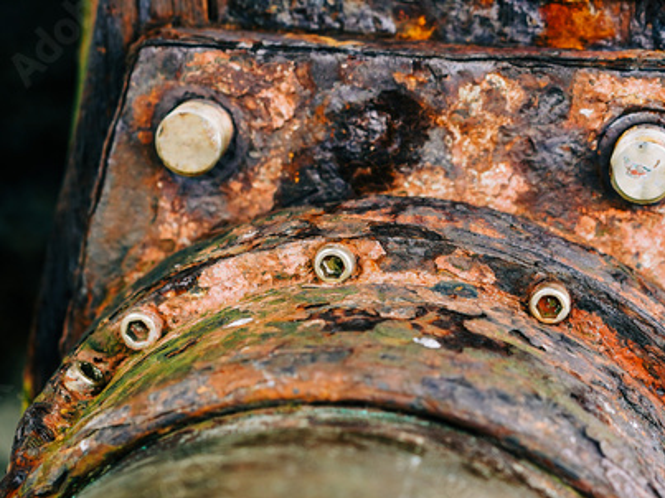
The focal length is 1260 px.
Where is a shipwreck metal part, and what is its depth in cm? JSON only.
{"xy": [444, 155], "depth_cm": 51.7}
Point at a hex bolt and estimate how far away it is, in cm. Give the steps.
Position in the image: (646, 164)
Edge pixels: (634, 202), (657, 126)
Size in the image = √((657 - 634)² + (202 - 126)²) = 79 px
Physical size ≈ 3.2 cm
Distance = focal length · physical size / size in the image = 1260 · 3.2 / 79 = 51.0 cm
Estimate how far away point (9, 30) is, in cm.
68.2
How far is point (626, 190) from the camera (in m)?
0.509
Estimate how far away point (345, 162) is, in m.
0.520
